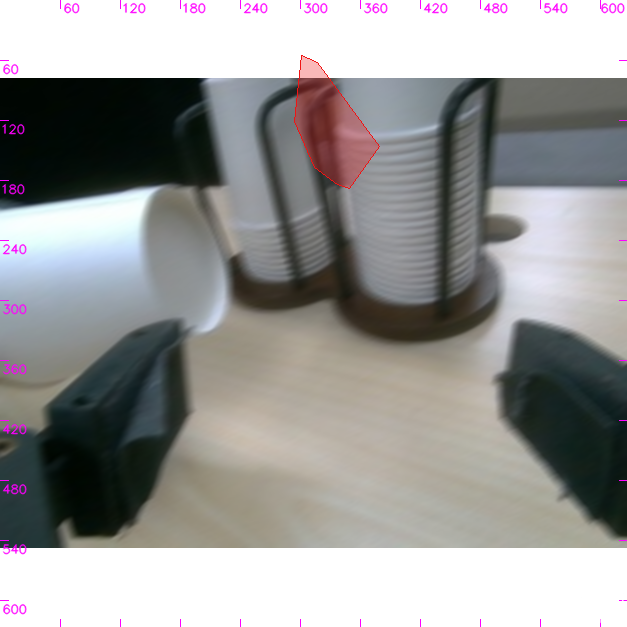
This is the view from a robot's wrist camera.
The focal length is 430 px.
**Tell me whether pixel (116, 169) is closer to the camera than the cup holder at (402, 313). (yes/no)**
no

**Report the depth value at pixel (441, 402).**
8.1 in

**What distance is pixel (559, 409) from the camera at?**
3.1 in

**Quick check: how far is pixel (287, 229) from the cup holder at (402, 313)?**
3.5 in

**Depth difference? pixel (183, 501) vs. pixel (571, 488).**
4.4 in

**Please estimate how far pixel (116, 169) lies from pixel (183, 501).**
57.2 in

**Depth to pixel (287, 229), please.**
10.7 in

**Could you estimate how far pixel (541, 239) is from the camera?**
12.1 in

